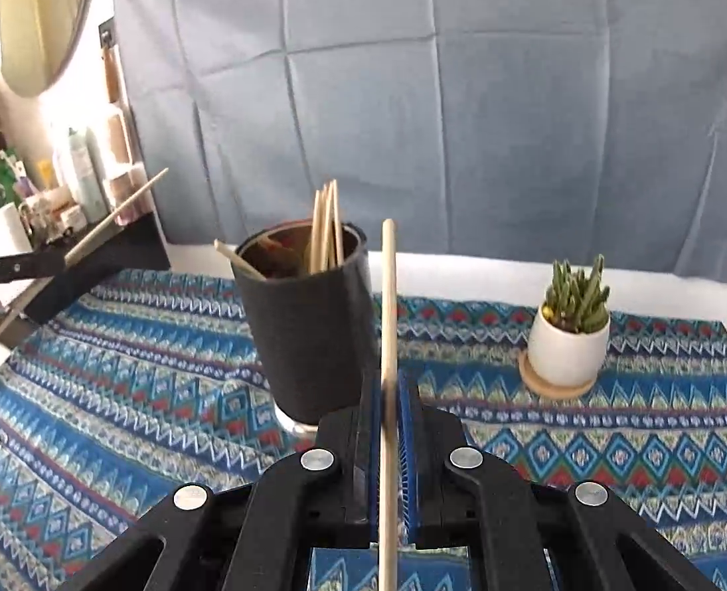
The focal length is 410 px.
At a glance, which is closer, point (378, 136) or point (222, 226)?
point (378, 136)

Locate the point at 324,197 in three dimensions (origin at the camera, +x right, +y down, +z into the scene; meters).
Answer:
(-0.033, -0.082, 0.337)

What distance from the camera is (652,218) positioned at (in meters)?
0.432

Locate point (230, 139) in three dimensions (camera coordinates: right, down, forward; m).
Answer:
(-0.215, -0.246, 0.594)

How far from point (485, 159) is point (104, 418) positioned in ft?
1.813

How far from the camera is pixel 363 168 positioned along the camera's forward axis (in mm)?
547

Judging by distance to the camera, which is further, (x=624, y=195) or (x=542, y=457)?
(x=624, y=195)

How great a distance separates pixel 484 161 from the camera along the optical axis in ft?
1.578

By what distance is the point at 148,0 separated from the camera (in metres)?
0.491

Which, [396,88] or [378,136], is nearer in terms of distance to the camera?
[396,88]

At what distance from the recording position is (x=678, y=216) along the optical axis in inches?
16.30

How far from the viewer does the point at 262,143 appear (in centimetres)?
57.8

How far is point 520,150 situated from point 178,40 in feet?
1.823

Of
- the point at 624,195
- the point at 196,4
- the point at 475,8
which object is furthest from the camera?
the point at 196,4

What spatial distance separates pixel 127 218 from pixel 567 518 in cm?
85.7

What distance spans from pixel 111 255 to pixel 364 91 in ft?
1.815

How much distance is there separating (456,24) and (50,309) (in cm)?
75.1

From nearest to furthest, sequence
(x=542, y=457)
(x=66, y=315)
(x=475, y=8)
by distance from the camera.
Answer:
1. (x=542, y=457)
2. (x=475, y=8)
3. (x=66, y=315)

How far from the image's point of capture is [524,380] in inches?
14.50

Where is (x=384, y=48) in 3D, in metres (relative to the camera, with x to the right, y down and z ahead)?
(0.023, -0.306, 0.441)

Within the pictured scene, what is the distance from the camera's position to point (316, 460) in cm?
8.1

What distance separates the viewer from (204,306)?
557 mm

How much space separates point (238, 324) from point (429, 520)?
1.561 feet
